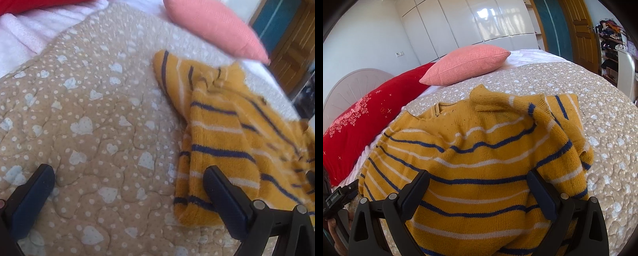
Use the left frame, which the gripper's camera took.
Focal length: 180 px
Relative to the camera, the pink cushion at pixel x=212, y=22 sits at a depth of 42 centimeters.
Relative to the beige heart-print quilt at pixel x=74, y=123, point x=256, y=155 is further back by 2 centimeters.
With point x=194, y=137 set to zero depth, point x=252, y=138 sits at 2 centimeters.
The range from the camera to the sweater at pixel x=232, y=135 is 13 centimeters.
